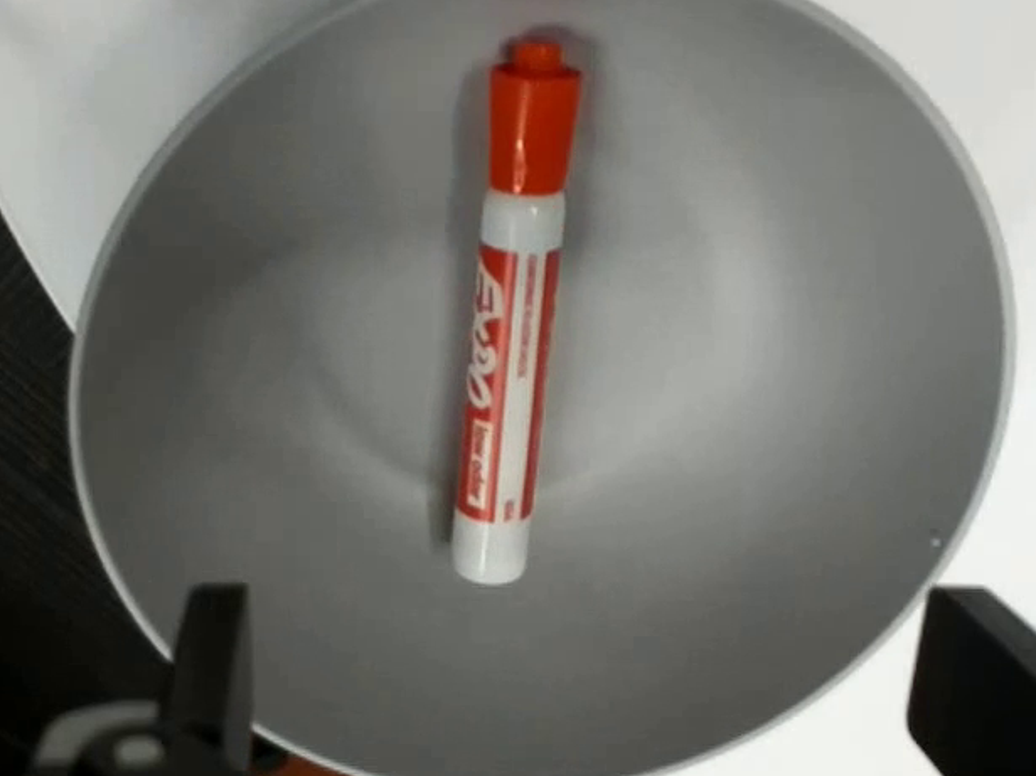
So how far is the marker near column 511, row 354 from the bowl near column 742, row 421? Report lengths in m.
They're about 0.061 meters apart.

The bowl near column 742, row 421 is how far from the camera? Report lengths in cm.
Roughly 28.6 centimeters.

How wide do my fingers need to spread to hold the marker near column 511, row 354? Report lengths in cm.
Around 1.7 centimeters across.

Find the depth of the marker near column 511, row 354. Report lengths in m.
0.266 meters, roughly.

